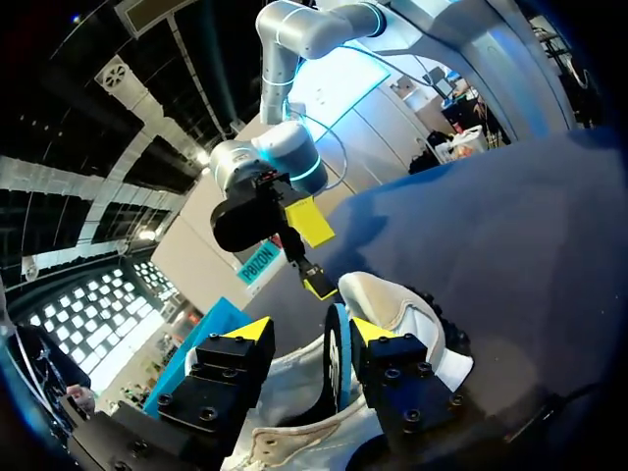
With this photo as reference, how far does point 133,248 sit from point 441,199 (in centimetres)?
916.0

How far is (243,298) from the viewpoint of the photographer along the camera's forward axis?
2.33 meters

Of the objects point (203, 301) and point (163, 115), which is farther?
point (163, 115)

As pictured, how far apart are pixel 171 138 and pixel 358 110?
216.46 inches

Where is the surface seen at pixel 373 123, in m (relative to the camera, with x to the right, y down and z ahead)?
(0.750, -1.439, 2.173)

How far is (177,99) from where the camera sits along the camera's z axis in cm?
363.1

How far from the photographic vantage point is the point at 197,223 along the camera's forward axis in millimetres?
2123

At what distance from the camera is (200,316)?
3.42m

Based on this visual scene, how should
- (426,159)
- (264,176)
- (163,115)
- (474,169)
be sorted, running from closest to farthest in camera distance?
(264,176) → (474,169) → (426,159) → (163,115)

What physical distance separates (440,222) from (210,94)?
6.50m

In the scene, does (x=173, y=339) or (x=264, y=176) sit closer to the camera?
(x=264, y=176)

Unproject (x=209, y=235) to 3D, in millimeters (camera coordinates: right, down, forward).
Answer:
(-1168, -53, 2162)

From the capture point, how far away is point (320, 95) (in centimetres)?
154.3

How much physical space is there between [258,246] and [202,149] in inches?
246.37

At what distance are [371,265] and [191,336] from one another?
0.66m

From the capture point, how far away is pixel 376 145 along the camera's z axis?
2.22 metres

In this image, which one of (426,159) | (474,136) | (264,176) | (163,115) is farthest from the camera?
(163,115)

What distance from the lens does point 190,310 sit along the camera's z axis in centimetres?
338.2

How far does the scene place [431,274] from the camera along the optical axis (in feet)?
0.74

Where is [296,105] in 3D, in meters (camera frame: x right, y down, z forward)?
(-0.053, -0.468, 0.609)

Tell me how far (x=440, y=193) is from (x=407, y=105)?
9.658 feet

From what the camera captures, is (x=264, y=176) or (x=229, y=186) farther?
(x=229, y=186)

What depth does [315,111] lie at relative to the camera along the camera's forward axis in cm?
163.1
